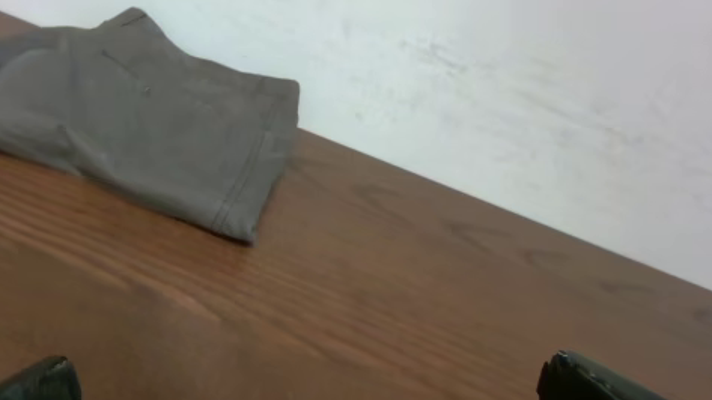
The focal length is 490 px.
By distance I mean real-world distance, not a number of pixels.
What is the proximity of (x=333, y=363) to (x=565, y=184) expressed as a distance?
1.429ft

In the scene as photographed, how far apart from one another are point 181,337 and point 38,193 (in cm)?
15.8

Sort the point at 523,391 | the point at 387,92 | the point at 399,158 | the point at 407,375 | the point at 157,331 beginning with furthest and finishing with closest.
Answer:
the point at 399,158
the point at 387,92
the point at 523,391
the point at 407,375
the point at 157,331

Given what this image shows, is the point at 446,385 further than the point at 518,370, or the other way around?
the point at 518,370

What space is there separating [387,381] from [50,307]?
0.214m

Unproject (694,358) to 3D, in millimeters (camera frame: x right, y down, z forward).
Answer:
(349, 165, 535)

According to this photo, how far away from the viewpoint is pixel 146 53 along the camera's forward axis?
47.5 cm

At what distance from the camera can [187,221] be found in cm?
37.2

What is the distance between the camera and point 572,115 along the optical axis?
0.587 metres

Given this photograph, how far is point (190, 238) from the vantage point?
0.360m

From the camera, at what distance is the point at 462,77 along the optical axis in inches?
22.32

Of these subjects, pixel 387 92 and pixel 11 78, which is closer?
pixel 11 78

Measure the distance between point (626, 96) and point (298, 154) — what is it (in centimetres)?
37.3

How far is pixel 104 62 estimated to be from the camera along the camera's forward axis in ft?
1.421

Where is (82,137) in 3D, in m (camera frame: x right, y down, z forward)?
(-0.213, -0.049, 0.360)

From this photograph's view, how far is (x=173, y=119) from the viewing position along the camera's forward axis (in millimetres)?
425

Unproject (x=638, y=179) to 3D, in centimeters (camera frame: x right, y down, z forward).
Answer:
(34.4, -2.5, 62.9)

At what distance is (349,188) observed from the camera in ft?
1.735

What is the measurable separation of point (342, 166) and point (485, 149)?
179 mm

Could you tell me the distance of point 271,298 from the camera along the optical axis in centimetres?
34.3

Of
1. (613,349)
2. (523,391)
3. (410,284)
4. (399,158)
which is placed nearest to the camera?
(523,391)

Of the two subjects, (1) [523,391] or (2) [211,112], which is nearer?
(1) [523,391]
